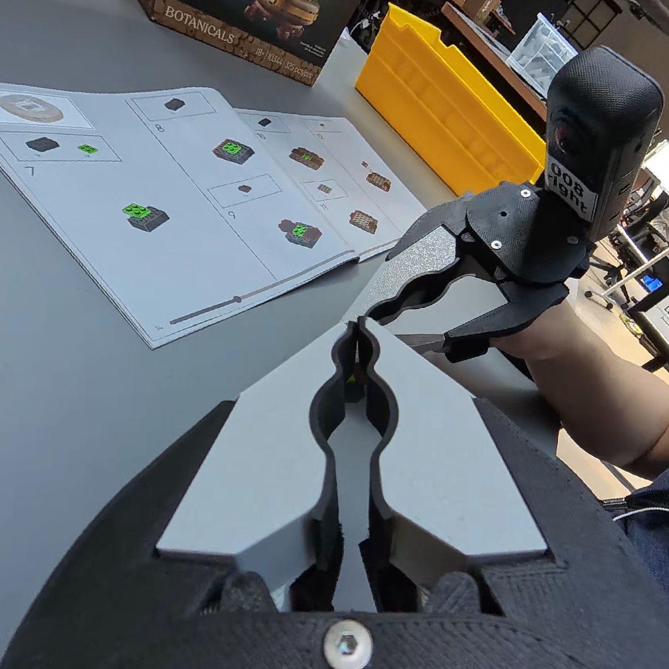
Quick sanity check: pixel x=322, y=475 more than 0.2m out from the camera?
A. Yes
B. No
B. No
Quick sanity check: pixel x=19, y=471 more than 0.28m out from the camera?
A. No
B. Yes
A. No
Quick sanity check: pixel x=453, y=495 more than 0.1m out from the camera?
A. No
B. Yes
A. No
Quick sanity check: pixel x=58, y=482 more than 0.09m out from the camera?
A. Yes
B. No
A. Yes
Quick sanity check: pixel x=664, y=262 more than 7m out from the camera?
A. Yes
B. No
B. No
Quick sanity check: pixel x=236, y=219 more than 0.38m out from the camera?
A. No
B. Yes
A. No
